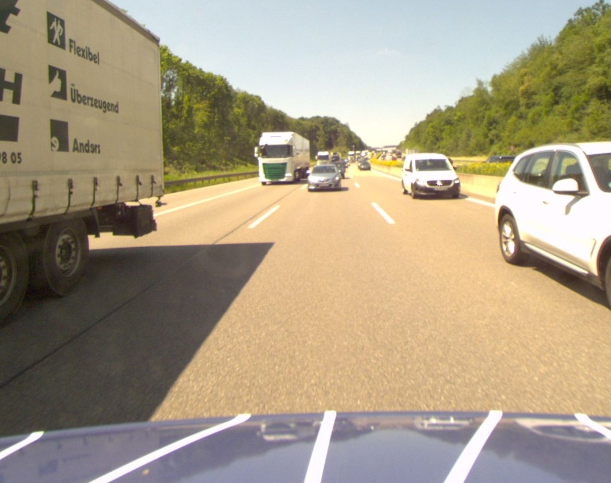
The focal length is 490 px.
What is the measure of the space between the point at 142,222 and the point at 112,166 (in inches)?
54.8

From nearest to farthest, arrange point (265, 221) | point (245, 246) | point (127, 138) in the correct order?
1. point (127, 138)
2. point (245, 246)
3. point (265, 221)

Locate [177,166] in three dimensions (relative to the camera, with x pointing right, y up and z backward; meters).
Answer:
(-19.25, 11.33, -73.20)

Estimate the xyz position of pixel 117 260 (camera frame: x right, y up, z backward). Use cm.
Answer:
(-339, -30, -917)

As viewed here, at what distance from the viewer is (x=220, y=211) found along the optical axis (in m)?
17.6

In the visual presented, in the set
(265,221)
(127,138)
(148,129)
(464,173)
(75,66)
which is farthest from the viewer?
(464,173)

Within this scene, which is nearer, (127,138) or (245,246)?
(127,138)

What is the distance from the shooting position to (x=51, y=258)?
5.89m

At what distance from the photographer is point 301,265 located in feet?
26.3

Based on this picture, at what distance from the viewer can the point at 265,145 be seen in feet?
116

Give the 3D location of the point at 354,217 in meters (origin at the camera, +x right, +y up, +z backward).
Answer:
(1.44, 0.75, -14.35)

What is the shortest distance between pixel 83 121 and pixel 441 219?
368 inches

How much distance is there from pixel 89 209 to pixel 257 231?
578 cm

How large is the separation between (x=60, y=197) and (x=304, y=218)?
29.6ft

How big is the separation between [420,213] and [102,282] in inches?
388

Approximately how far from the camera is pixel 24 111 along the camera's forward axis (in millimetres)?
5165

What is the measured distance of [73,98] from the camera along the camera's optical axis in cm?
605

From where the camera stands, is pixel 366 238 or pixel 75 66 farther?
pixel 366 238

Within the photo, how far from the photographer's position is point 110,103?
703cm

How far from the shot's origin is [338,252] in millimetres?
9139

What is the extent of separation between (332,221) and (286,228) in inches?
66.6

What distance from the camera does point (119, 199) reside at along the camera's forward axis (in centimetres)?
740

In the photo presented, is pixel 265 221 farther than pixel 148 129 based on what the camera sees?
Yes
